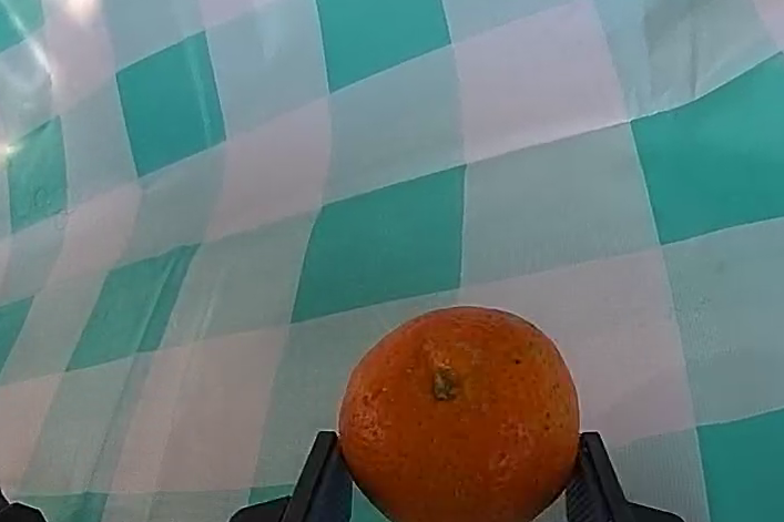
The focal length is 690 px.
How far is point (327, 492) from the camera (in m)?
0.103
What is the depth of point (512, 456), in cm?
10.4
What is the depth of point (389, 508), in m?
0.110
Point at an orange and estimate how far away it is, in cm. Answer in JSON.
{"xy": [456, 422], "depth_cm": 10.4}
